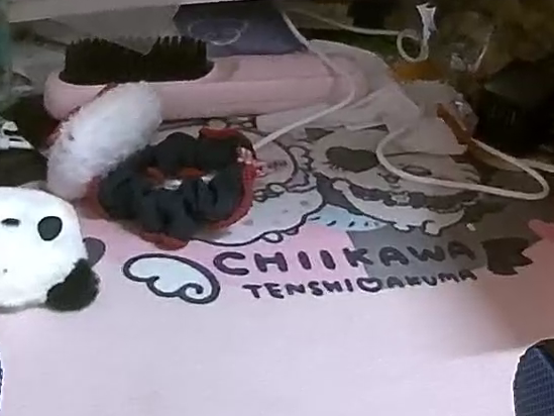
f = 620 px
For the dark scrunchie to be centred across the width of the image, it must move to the right.
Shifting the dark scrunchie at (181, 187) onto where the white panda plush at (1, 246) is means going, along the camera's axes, 6.0cm left, 2.0cm down and 5.1cm back.
